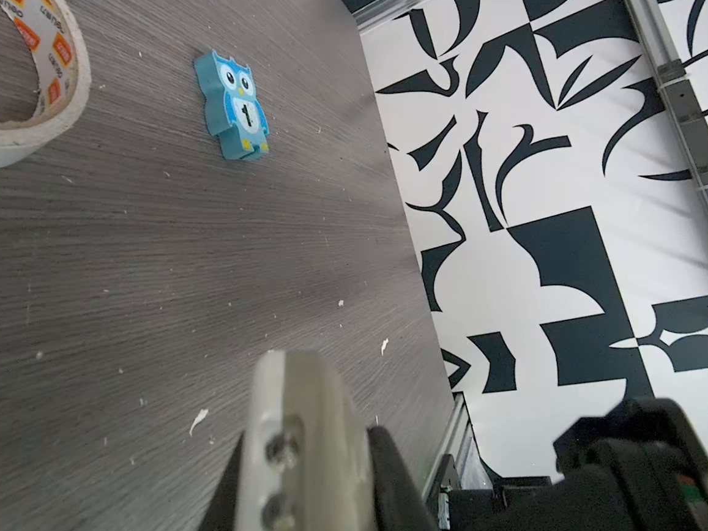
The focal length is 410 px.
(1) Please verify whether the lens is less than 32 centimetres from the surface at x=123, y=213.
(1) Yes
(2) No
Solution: 1
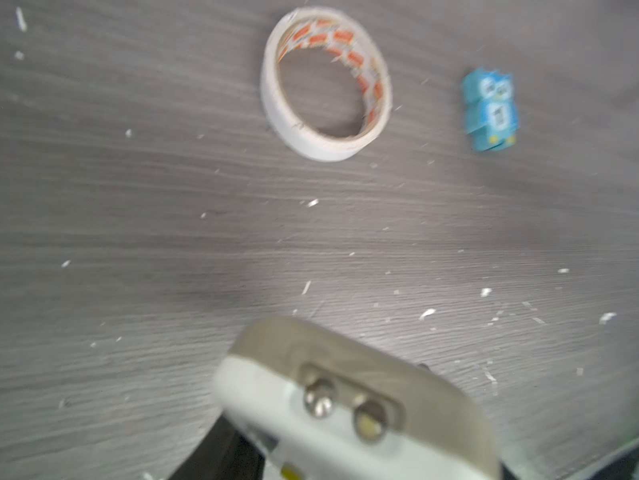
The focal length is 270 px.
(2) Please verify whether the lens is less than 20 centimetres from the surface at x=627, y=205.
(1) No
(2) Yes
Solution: 1
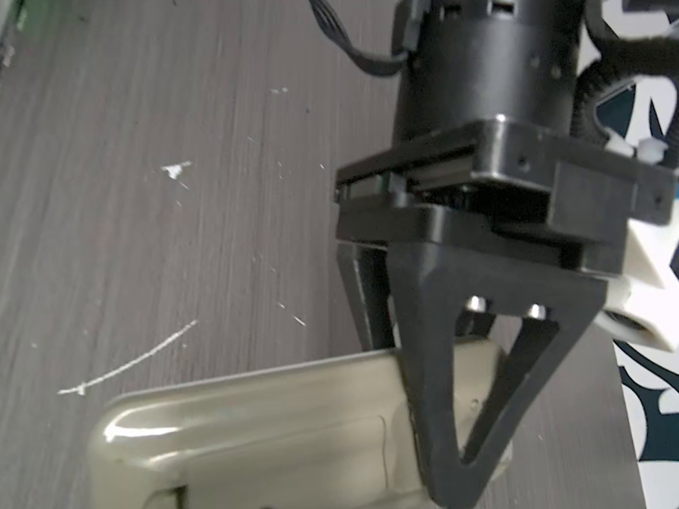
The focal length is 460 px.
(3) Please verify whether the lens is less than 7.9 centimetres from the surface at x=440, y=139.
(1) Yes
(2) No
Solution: 2
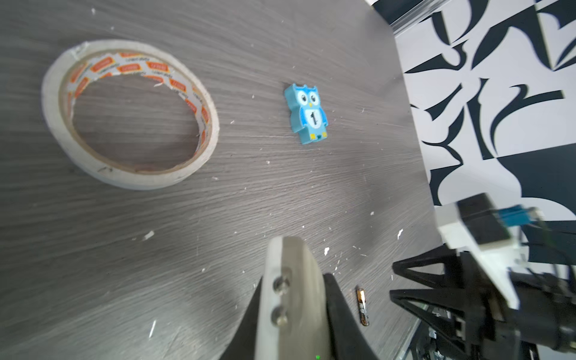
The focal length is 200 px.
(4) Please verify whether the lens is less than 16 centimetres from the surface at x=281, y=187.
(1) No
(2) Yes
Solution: 1
